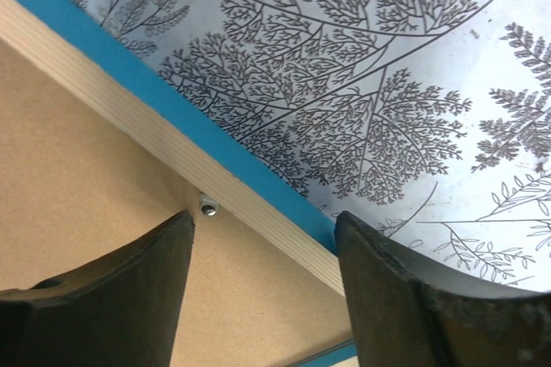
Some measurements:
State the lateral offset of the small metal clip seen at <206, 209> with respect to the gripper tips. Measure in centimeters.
left by 2.4 cm
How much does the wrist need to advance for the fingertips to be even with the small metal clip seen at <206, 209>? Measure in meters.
approximately 0.005 m
